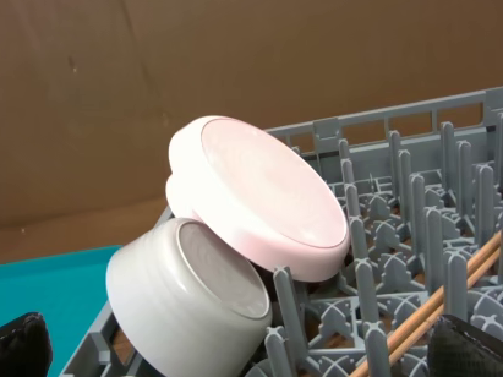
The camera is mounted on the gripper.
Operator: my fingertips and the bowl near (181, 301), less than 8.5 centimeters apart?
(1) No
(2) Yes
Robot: (1) No
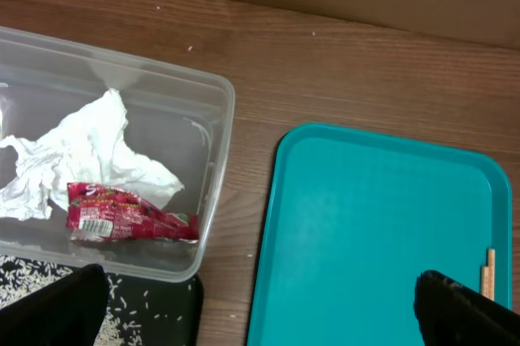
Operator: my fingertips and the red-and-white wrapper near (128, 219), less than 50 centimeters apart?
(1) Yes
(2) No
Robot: (1) Yes
